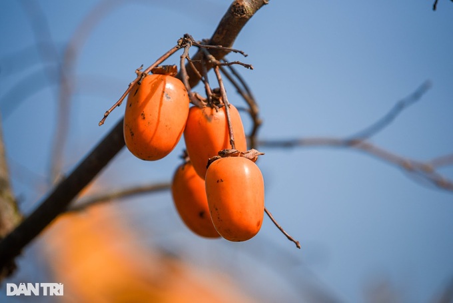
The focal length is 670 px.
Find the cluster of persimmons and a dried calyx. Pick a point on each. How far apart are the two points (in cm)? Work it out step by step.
Cluster of persimmons: pixel (208, 161), depth ≈ 50.6 cm
Dried calyx: pixel (236, 153), depth ≈ 49.3 cm
Difference across the image ≈ 2.2 cm
Depth difference = 50.6 - 49.3 = 1.3 cm
Straight-line distance = sqrt(difference across the image^2 + depth difference^2) = sqrt(2.2^2 + 1.3^2) = 2.6 cm
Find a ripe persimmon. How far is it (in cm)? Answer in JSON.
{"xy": [155, 116], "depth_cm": 48.2}
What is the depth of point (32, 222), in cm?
66.2
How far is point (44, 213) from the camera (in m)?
0.66
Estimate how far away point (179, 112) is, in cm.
49.4
